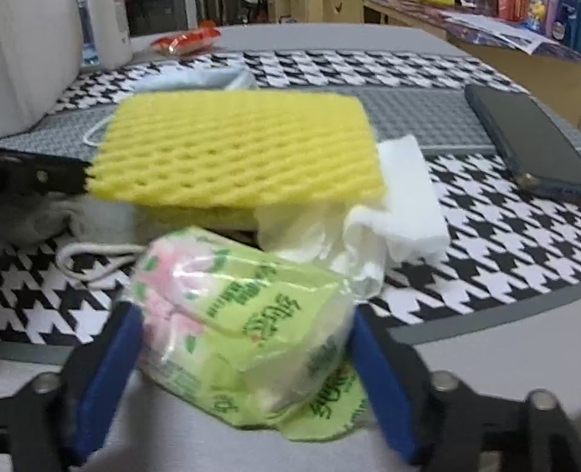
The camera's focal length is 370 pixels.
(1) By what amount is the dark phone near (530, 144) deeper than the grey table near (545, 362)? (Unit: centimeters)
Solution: 9.7
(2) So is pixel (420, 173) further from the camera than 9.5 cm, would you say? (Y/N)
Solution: Y
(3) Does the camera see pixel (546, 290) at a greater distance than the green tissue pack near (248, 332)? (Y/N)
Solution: Y
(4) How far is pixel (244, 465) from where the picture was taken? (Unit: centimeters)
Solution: 9.1
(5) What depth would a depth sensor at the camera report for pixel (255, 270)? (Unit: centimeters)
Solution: 11.0
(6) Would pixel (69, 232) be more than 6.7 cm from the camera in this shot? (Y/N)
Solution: Y
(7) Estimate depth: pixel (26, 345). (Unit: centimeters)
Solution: 11.1
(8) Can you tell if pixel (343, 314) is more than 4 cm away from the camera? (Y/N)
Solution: Y
